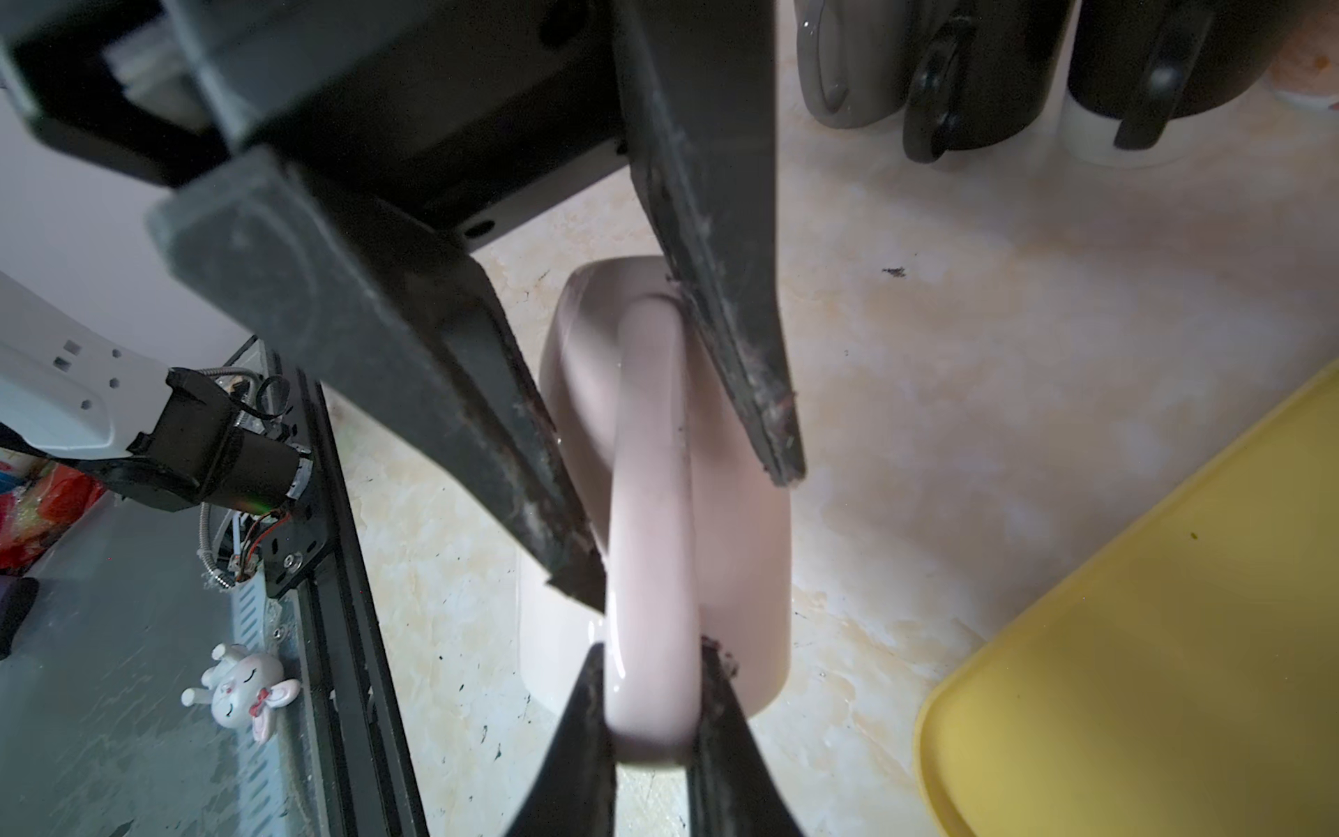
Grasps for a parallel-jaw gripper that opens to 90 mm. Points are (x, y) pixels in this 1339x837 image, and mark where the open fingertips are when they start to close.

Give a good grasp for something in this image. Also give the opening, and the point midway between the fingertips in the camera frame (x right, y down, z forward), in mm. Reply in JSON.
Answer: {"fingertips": [[229, 731], [284, 636]], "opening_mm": 62, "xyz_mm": [-285, 195, 340]}

